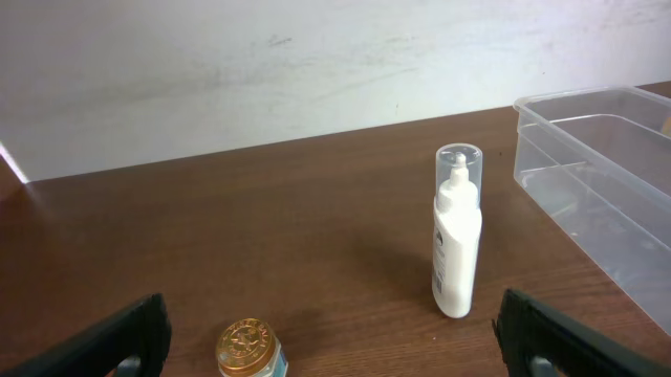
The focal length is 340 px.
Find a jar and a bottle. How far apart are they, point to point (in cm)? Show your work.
Jar: at (250, 355), depth ≈ 21.7 cm
Bottle: at (457, 215), depth ≈ 22.6 cm
Gap in the image plane ≈ 16.3 cm
Depth gap = 22.6 − 21.7 = 0.9 cm
Distance = √(gap in the image plane² + depth gap²) = √(16.3² + 0.9²) = 16.3 cm
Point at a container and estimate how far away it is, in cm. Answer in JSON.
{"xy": [592, 158], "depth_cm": 27.3}
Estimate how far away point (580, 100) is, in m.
0.384
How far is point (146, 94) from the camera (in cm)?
57.1
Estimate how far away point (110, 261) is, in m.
0.402
